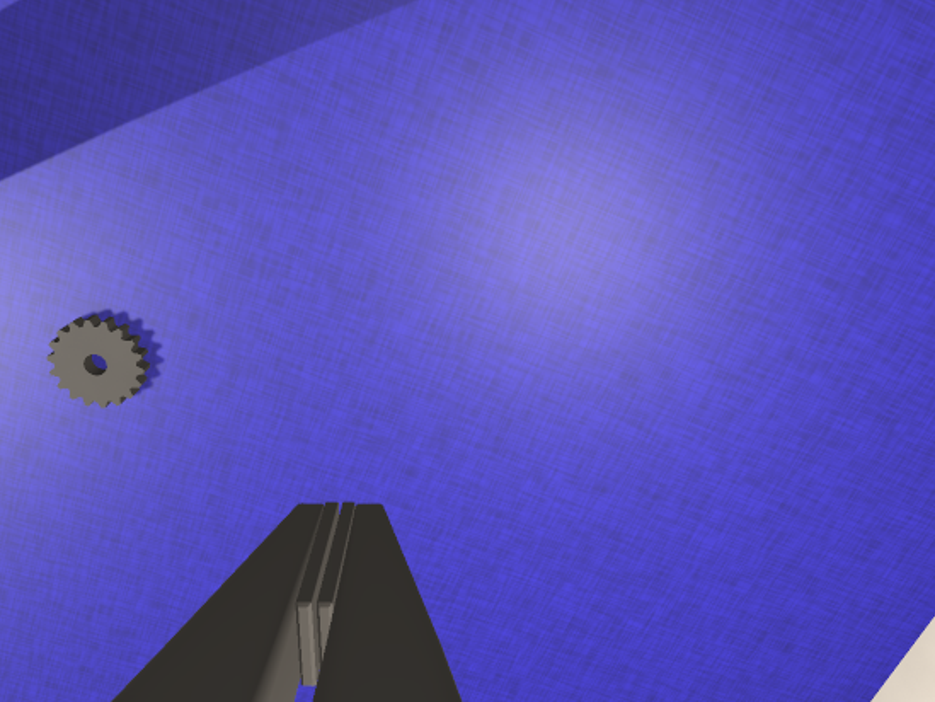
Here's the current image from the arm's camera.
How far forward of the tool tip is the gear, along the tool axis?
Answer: It's 25.1 cm.
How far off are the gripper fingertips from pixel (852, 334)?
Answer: I'd put it at 37.2 cm.
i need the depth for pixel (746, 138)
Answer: It's roughly 36.1 cm from the lens.
